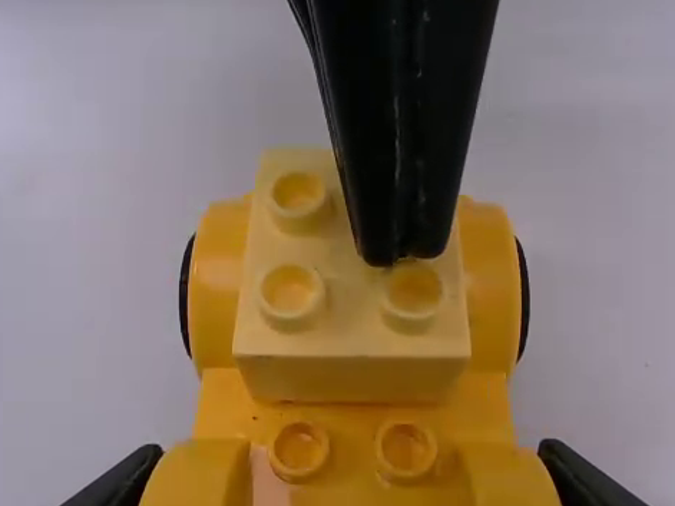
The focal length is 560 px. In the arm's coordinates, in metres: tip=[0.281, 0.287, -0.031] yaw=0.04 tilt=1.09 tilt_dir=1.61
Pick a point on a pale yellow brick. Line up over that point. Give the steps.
Pale yellow brick: at (350, 346)
Where the gripper would land: (352, 476)
Error right in the picture ≈ -0.001 m
Error up in the picture ≈ 0.011 m
Picture right, in the arm's axes = (cos(yaw), sin(yaw)) = (cos(0.04), sin(0.04)) = (0.999, 0.040)
Picture up, in the arm's axes = (-sin(yaw), cos(yaw)) = (-0.040, 0.999)
Move = error right × picture right + error up × picture up = -0.001 × (0.999, 0.040) + 0.011 × (-0.040, 0.999) = (-0.001, 0.011) m
Target = tip + move = (0.281, 0.287) + (-0.001, 0.011) = (0.280, 0.298) m
Distance to move = √((-0.001)² + 0.011²) = 0.011 m
Lined up already (within 0.02 m)? 0.011 < 0.02, so yes
